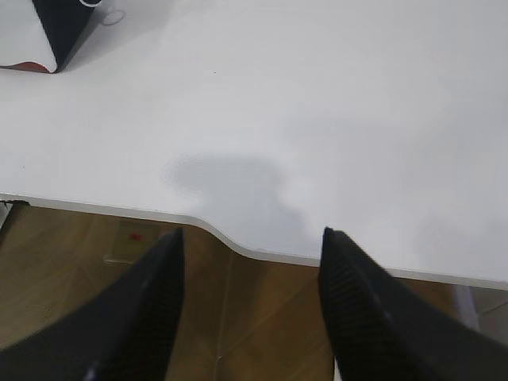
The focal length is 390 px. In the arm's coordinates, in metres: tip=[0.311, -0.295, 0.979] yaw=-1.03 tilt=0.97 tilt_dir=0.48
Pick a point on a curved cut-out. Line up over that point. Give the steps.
Curved cut-out: pixel (231, 242)
Going straight down, the gripper lands at: (226, 346)
Offset right in the image ≈ 0.002 m
Offset up in the image ≈ 0.081 m
Image right, in the arm's axes = (cos(yaw), sin(yaw)) = (cos(-1.03), sin(-1.03)) = (0.515, -0.857)
Image up, in the arm's axes = (-sin(yaw), cos(yaw)) = (0.857, 0.515)
Move = offset right × image right + offset up × image up = 0.002 × (0.515, -0.857) + 0.081 × (0.857, 0.515) = (0.070, 0.040) m
Goal = tip + move = (0.311, -0.295) + (0.070, 0.040) = (0.381, -0.255) m
Length of the move = √(0.070² + 0.040²) = 0.081 m
Lined up to begin with (within 0.02 m)? 0.081 ≥ 0.02, so no
